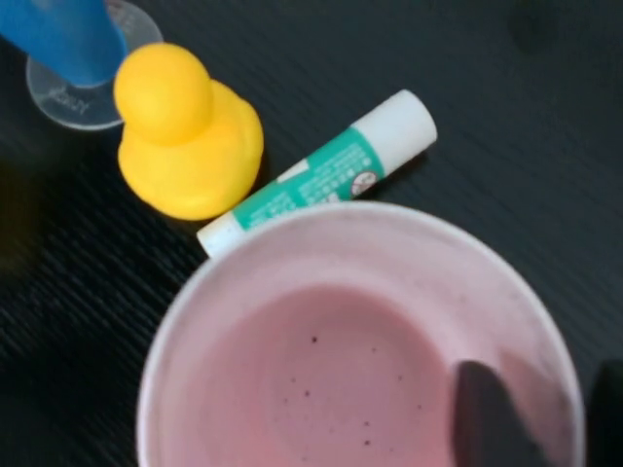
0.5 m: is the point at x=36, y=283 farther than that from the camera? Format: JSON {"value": false}
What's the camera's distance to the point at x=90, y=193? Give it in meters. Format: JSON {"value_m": 0.231}
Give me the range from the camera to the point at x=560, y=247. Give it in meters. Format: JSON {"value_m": 0.221}
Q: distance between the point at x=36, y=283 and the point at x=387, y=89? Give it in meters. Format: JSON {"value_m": 0.156}
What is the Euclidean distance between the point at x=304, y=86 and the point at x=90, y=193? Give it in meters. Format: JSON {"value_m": 0.095}
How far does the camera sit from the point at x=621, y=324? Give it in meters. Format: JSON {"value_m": 0.214}
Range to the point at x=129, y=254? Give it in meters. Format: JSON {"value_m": 0.225}
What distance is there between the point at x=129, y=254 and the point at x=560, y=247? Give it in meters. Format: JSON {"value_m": 0.162}
